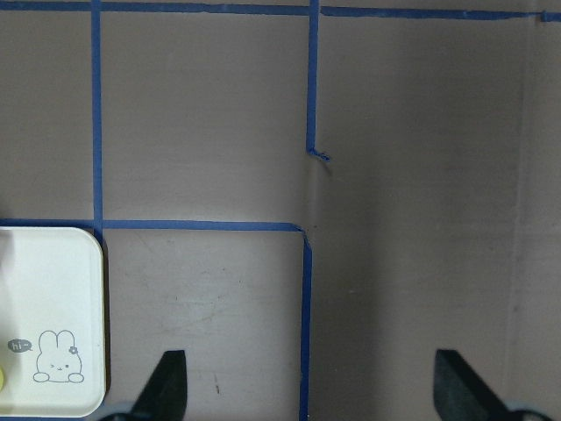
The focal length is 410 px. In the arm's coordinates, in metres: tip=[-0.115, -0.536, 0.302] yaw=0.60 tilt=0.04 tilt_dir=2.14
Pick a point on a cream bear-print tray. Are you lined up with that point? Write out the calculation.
Cream bear-print tray: at (51, 267)
Where the gripper would land: (293, 244)
Gap right in the picture ≈ -0.279 m
Gap up in the picture ≈ -0.021 m
Picture right, in the arm's axes = (cos(yaw), sin(yaw)) = (cos(0.60), sin(0.60)) = (0.825, 0.565)
Picture up, in the arm's axes = (-sin(yaw), cos(yaw)) = (-0.565, 0.825)
Move = gap right × picture right + gap up × picture up = -0.279 × (0.825, 0.565) + (-0.021) × (-0.565, 0.825) = (-0.218, -0.175) m
Target = tip + move = (-0.115, -0.536) + (-0.218, -0.175) = (-0.333, -0.711) m
Distance to move = √((-0.218)² + (-0.175)²) = 0.280 m
Lined up (within 0.02 m)? 0.280 ≥ 0.02, so no
